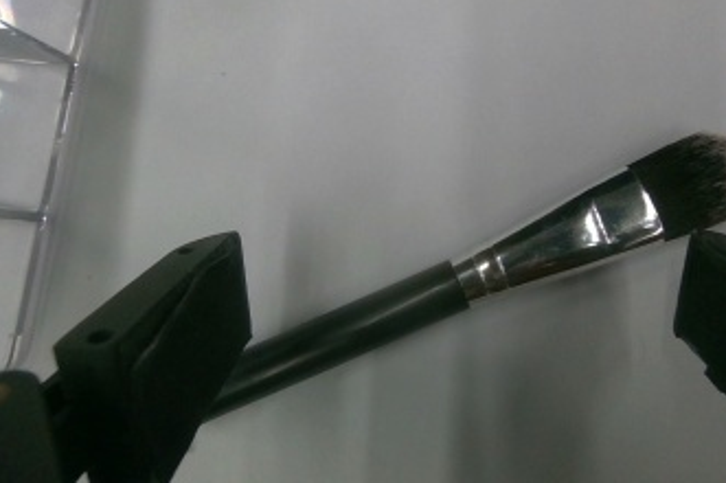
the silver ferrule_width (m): 0.013
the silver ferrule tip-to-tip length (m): 0.045
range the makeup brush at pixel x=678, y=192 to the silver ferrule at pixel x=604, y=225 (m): 0.018
